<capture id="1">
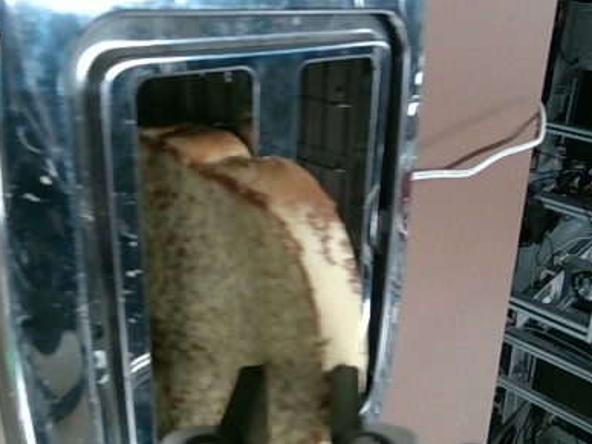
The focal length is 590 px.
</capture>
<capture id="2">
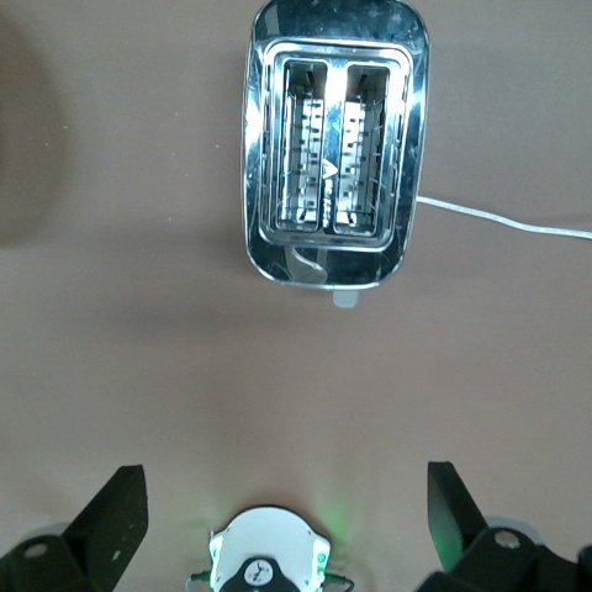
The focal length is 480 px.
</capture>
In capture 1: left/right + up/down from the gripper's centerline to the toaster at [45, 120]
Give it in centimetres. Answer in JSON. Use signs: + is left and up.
{"left_cm": 5.0, "up_cm": 7.7}
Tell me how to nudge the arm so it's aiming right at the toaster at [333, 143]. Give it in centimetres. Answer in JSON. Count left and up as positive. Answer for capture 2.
{"left_cm": -2.6, "up_cm": 16.2}
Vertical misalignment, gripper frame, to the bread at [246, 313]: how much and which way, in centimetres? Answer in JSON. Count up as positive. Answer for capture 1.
{"up_cm": 2.9}
